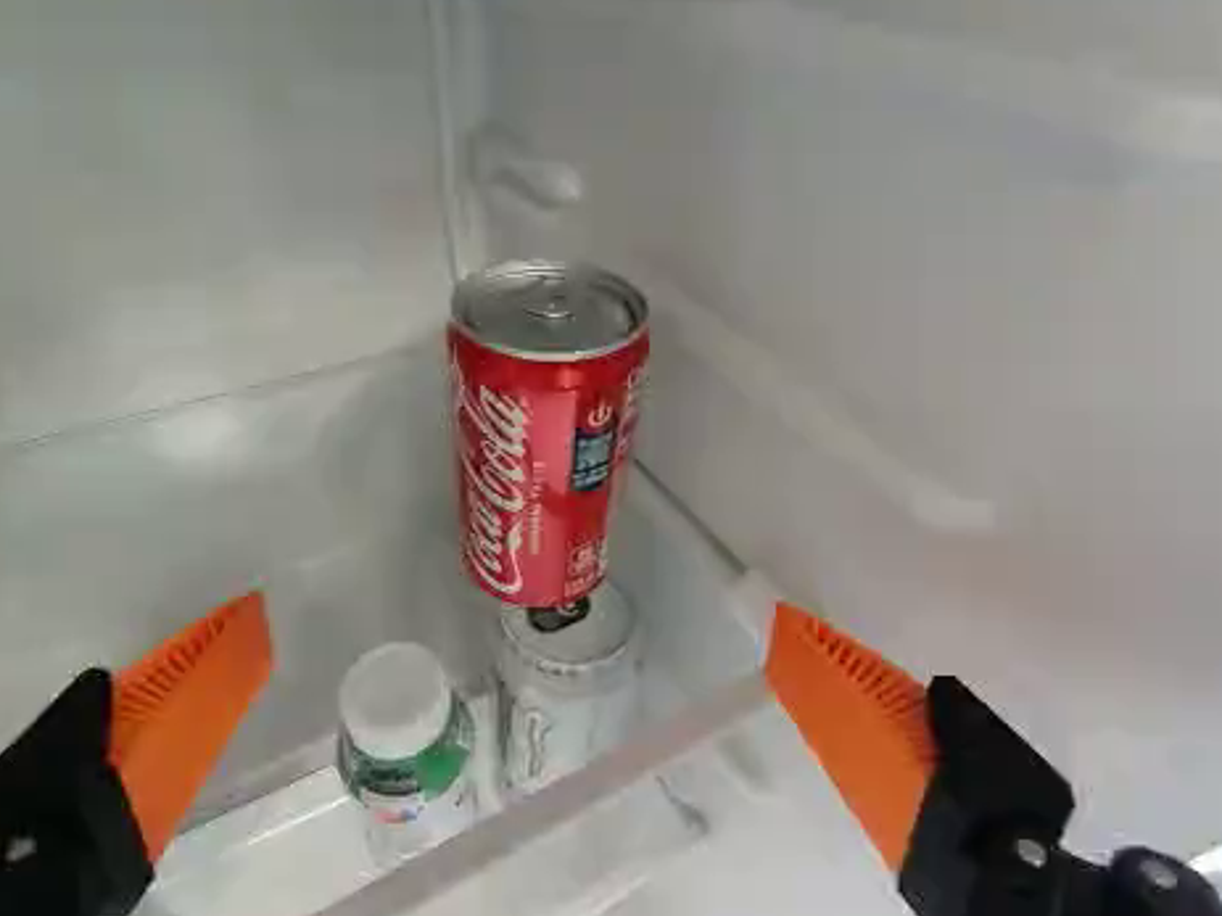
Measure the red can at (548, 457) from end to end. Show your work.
True size ≈ 11.0 cm
Endpoints: (548, 262), (548, 605)
Apparent size = 605 - 262 = 343 px
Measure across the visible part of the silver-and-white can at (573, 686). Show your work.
True size ≈ 5.2 cm
Endpoints: (501, 690), (638, 683)
Apparent size = √((638 - 501)² + (690 - 683)²) = 137 px
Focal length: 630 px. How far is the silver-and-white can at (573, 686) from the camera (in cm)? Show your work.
Depth = focal length · true size / apparent size = 630 · 5.2 / 137 = 23.9 cm
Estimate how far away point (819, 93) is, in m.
0.151
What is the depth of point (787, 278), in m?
0.178
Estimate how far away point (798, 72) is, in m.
0.154
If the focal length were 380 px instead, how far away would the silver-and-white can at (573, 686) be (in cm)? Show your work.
Depth = focal length · true size / apparent size = 380 · 5.2 / 137 = 14.4 cm
